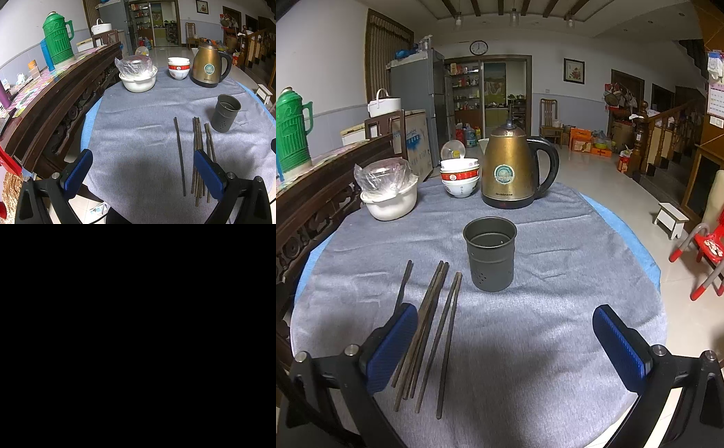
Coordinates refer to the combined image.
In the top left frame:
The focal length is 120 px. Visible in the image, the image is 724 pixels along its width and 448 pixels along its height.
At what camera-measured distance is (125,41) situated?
231.9 cm

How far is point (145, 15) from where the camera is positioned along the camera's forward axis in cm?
346.7

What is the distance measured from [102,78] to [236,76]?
2.620 m

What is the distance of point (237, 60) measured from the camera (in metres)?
2.182

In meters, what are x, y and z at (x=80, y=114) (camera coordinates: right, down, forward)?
(-0.252, 0.009, 0.473)

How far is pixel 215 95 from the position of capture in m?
0.470

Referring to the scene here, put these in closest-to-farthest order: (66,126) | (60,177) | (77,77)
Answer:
(60,177)
(66,126)
(77,77)

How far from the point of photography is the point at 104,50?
2.072 feet

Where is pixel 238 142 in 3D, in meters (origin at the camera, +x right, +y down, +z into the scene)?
(0.326, 0.097, 0.273)

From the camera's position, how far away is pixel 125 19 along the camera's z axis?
7.112 feet

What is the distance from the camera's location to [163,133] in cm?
36.0

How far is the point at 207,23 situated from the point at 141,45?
9.223 ft

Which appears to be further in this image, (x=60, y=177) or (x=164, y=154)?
(x=164, y=154)

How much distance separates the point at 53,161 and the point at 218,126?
0.559m

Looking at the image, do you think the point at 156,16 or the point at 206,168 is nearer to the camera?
the point at 206,168

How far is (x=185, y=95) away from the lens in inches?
19.68

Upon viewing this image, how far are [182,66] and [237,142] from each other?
428 mm

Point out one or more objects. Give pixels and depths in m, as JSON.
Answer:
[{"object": "dark metal holder cup", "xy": [225, 112], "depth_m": 0.273}, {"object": "green thermos", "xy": [58, 39], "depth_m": 0.407}, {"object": "grey tablecloth", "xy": [139, 130], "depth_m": 0.386}, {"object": "dark wooden sideboard", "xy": [51, 91], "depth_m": 0.309}]
